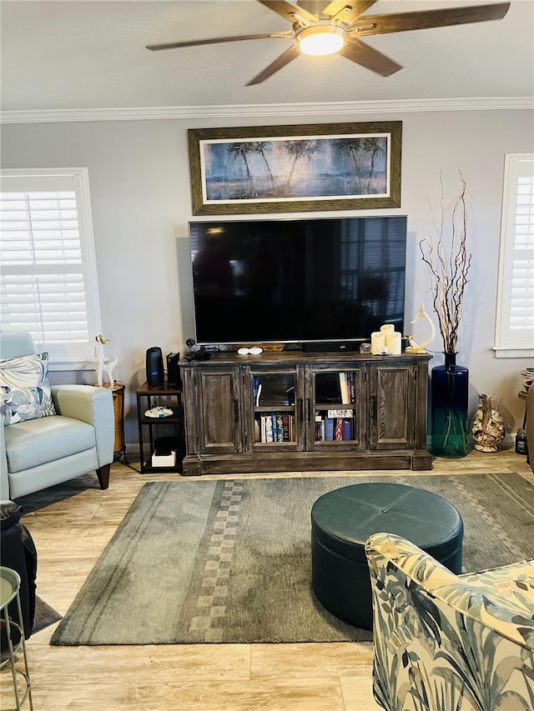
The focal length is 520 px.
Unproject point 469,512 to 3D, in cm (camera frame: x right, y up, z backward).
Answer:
(121, -94, -309)

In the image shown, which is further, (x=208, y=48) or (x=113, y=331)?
(x=113, y=331)

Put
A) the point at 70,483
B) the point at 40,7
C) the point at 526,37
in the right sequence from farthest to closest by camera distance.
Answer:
the point at 70,483
the point at 526,37
the point at 40,7

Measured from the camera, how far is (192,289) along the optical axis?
159 inches

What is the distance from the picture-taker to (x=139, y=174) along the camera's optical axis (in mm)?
3945

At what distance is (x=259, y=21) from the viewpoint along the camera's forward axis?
2.48 m

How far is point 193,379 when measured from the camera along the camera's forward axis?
3.69 meters

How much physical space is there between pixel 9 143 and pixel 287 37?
2753 mm

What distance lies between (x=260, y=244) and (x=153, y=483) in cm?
188

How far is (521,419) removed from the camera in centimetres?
421

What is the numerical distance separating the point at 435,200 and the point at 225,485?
2.65 m

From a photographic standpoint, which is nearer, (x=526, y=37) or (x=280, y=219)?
(x=526, y=37)

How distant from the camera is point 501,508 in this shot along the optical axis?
313 cm

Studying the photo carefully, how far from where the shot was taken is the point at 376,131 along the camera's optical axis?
3.86 m

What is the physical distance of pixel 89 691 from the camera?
1.86 meters

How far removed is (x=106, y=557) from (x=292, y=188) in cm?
282

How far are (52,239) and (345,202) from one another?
227 cm

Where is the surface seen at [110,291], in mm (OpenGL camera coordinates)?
(-1233, 506, -4070)

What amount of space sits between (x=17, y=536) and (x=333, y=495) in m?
1.36

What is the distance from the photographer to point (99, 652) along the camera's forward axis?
2062 millimetres

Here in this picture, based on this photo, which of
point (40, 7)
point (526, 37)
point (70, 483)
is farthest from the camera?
point (70, 483)

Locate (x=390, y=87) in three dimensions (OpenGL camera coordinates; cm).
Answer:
(83, 181, -348)

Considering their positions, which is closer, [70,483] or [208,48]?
[208,48]
